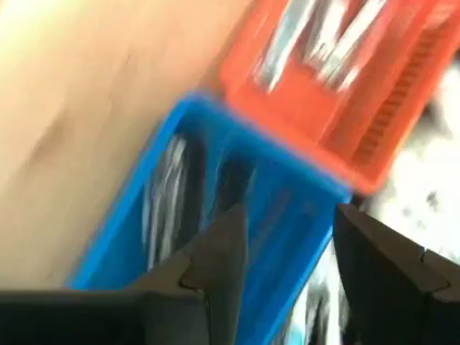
**Along the viewing direction, how far away is the orange tray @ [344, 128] (inches)?**
9.3 inches.

**What's the lateral misalignment of the orange tray relative to the jaws (inches)?**
Right by 1.7 inches.

